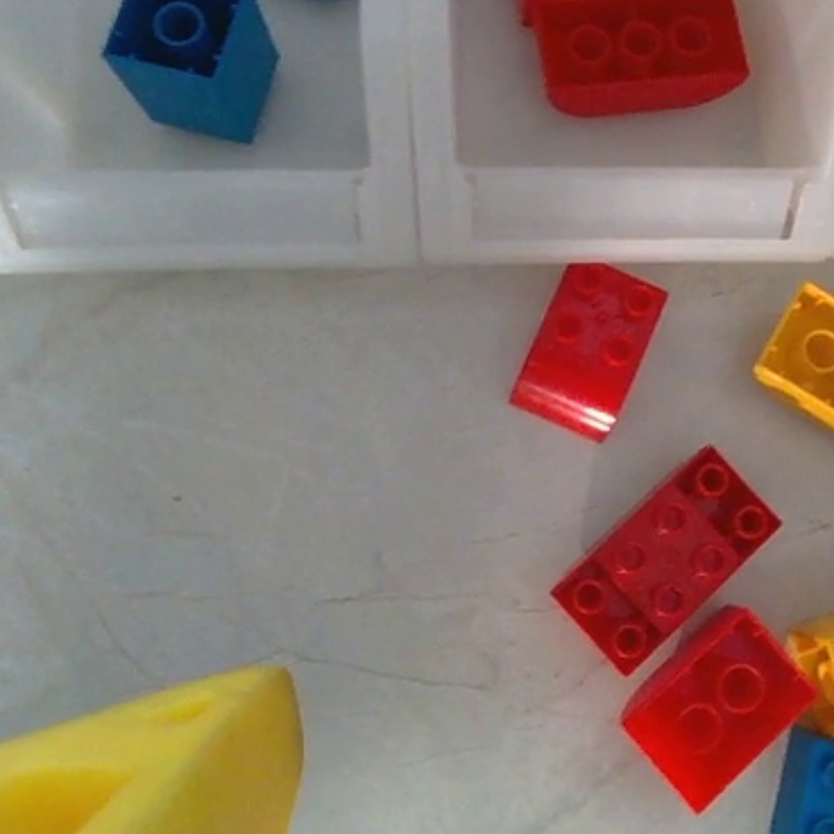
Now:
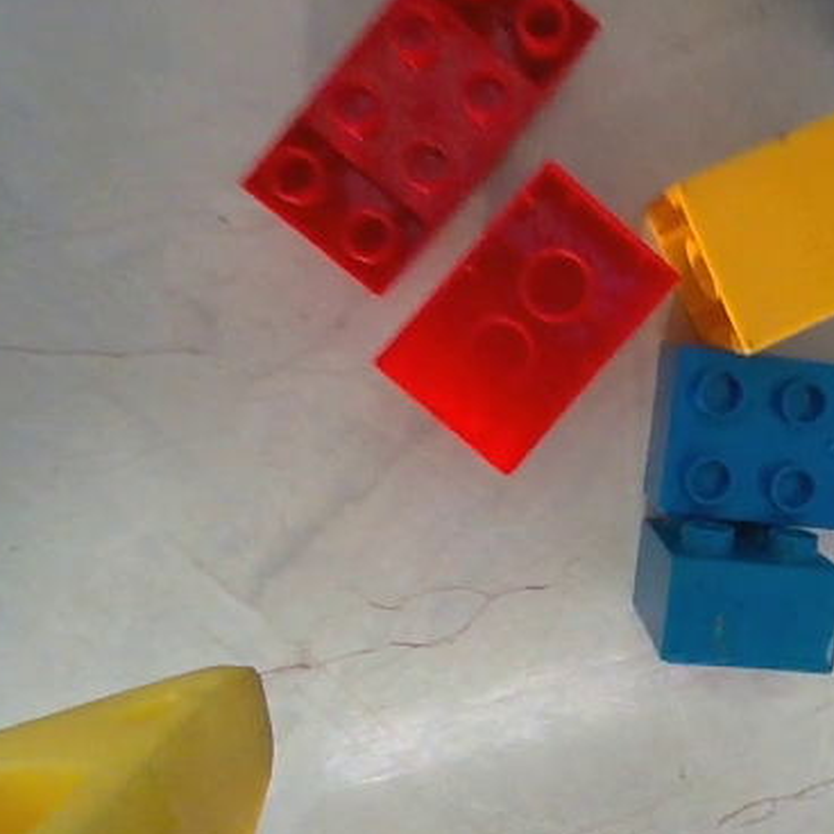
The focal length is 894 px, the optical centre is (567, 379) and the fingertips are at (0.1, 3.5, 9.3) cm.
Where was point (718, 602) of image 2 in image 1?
out of view
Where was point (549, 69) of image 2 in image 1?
[748, 547]
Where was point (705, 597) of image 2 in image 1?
out of view
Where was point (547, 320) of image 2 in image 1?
[732, 711]
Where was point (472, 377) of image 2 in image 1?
[682, 743]
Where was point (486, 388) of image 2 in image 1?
[689, 752]
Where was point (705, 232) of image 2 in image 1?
out of view
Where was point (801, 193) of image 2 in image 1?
out of view
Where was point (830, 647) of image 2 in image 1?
out of view
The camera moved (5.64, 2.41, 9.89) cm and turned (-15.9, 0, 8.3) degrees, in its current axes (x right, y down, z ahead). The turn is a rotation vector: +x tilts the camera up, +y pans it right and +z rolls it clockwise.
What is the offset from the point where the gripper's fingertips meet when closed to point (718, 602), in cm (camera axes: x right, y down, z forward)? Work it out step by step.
In image 1: out of view, so can't triangulate
Depth ~ 15.6 cm
Right of the camera = (x - centre x) * depth / focal length = (718 - 567) * 15.6 / 894 = 2.6 cm
Down from the camera = (y - centre y) * depth / focal length = (602 - 379) * 15.6 / 894 = 3.9 cm
Offset = (right, down, depth) - fingertips = (2.6, 3.9, 15.6) - (0.1, 3.5, 9.3) = (2.5, 0.4, 6.3) cm
Is that point where the fingertips would close? no
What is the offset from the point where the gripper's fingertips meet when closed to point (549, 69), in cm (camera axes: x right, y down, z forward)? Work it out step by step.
In image 1: (748, 547)
Lens distortion: small
Corrected for the turn = (748, 547) rotated by (15.9, 0, -8.3) degrees = (751, 270)
Disparity in x = 751 - 549 = 202 px
Pixels from centre = 751 - 567 = 184 px
Depth = (focal length * move right - pixels from centre * move ahead) / disparity = (894 * 5.64 - 184 * 9.89) / 202 = (5042.16 - 1819.76) / 202 = 3222.4 / 202 = 16.0 cm
Right of the camera = (x - centre x) * depth / focal length = (549 - 567) * 16.0 / 894 = -0.3 cm
Down from the camera = (y - centre y) * depth / focal length = (69 - 379) * 16.0 / 894 = -5.5 cm
Offset = (right, down, depth) - fingertips = (-0.3, -5.5, 16.0) - (0.1, 3.5, 9.3) = (-0.4, -9.0, 6.7) cm
Is that point where the fingertips would close? no
